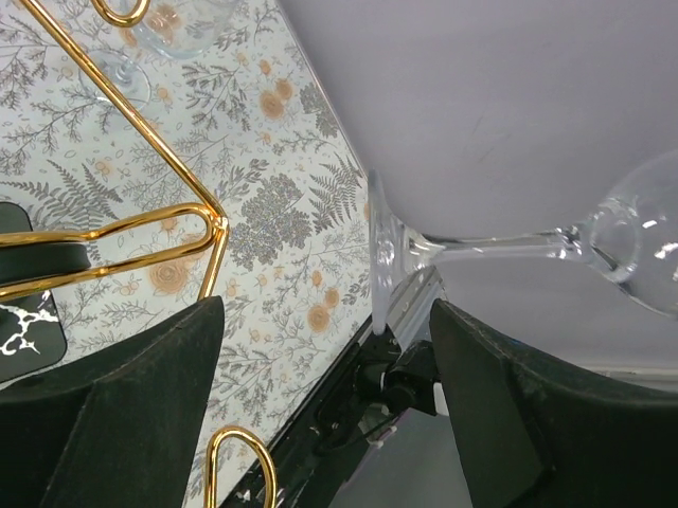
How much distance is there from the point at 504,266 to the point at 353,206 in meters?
0.286

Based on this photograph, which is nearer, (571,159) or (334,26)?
(571,159)

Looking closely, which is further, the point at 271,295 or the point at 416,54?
the point at 416,54

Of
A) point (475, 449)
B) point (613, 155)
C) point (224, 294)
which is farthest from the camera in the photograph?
point (613, 155)

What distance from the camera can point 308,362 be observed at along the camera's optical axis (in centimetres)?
55.7

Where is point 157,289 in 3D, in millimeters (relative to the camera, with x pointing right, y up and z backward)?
(-179, -33, -428)

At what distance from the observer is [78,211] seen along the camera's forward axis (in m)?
0.386

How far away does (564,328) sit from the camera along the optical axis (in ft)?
2.375

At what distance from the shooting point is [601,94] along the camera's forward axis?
48.6 centimetres

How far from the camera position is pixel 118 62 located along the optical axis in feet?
1.412

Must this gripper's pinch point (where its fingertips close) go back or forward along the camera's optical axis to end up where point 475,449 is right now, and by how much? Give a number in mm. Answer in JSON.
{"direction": "back", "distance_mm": 48}

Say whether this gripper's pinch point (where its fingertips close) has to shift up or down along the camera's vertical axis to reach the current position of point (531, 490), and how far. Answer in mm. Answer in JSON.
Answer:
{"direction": "down", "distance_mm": 25}

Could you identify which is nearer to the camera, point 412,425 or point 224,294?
point 224,294

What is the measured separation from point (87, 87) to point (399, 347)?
55.2 centimetres

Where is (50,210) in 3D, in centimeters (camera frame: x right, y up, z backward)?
(-25.3, 4.3, -37.0)

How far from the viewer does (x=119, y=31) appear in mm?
438

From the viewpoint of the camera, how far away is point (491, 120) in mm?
573

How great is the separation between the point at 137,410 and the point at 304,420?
0.489m

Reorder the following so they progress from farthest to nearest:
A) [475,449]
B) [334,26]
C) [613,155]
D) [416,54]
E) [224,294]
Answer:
1. [334,26]
2. [416,54]
3. [613,155]
4. [224,294]
5. [475,449]

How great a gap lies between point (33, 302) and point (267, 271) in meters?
0.254

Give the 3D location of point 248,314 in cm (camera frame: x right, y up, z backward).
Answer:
(-9.9, -6.9, -50.1)

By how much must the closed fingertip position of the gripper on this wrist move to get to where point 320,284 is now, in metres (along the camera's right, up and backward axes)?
(-0.013, -0.019, -0.443)

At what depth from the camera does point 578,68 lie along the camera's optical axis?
48.3 centimetres

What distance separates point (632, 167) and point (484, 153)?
18.3 cm

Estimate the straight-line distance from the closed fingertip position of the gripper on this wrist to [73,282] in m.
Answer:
0.093

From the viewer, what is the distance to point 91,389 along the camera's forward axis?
68mm

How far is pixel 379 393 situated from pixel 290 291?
0.613ft
